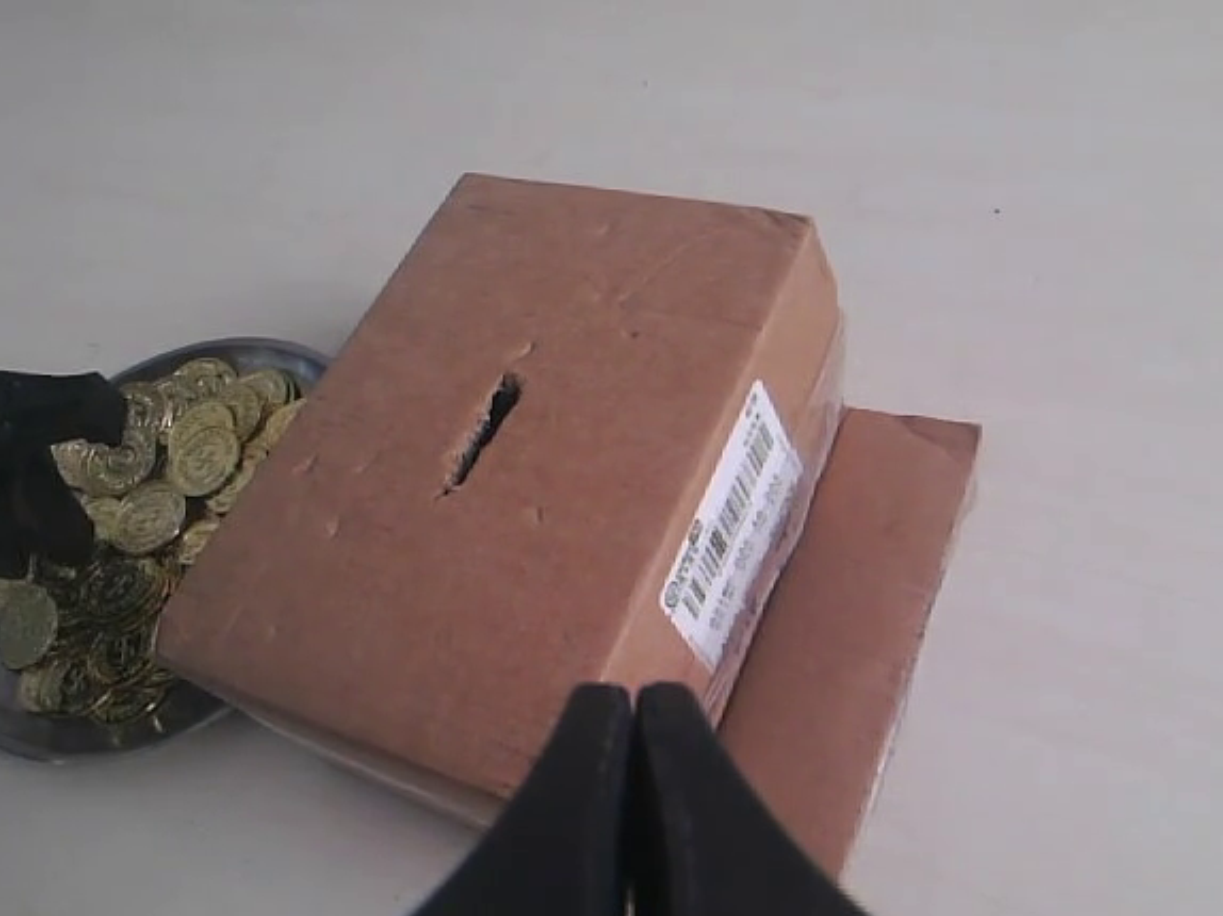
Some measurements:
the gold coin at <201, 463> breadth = 34 mm
